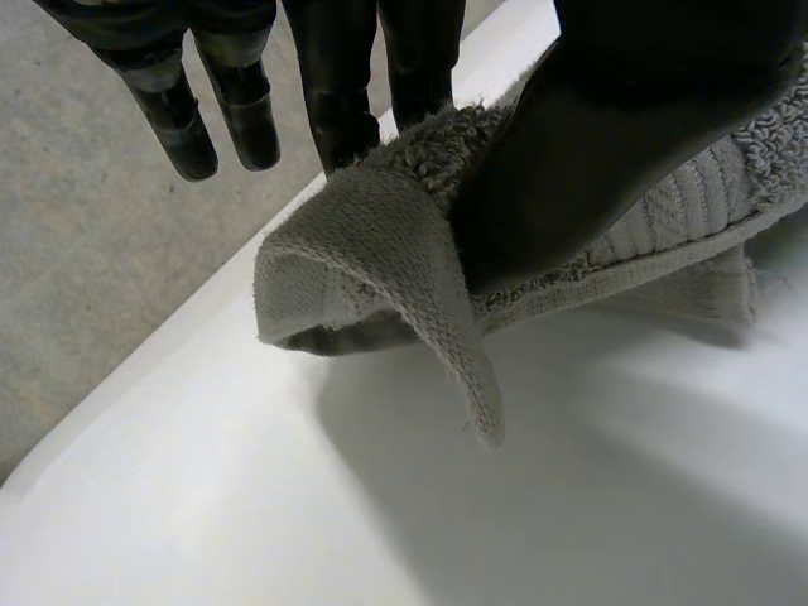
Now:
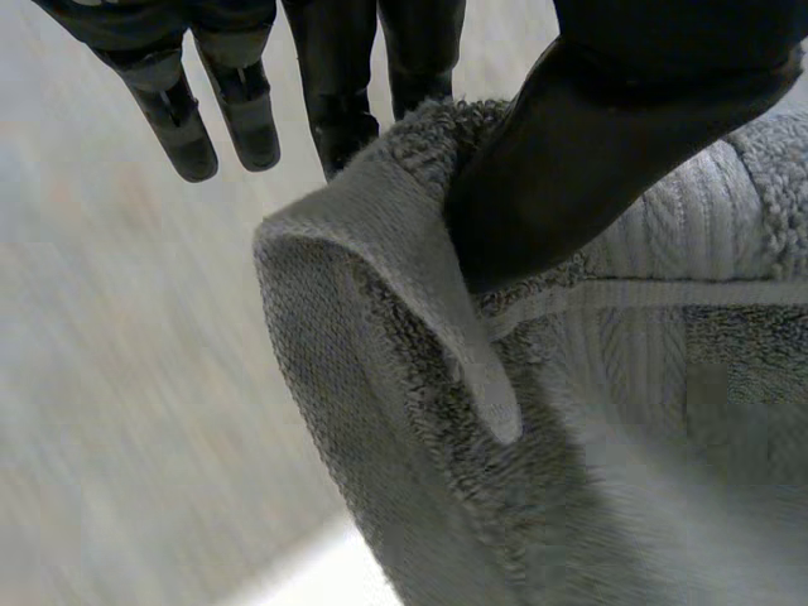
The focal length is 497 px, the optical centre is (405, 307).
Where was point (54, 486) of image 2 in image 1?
out of view
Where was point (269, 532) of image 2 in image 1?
[145, 281]
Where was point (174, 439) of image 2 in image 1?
[8, 206]
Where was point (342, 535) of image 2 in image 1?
[217, 273]
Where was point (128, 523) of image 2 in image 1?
out of view
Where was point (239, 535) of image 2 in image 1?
[115, 288]
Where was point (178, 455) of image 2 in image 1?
[19, 220]
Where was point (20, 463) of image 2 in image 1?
out of view
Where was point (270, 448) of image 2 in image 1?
[118, 202]
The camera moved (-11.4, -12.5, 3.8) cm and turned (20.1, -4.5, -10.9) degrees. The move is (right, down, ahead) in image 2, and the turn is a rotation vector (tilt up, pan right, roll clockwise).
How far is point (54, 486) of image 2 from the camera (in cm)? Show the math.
Same point in image 1: out of view, so can't triangulate
Estimated depth ~ 46.1 cm
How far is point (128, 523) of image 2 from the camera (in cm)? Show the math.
Same point in image 1: out of view, so can't triangulate
Estimated depth ~ 48.3 cm
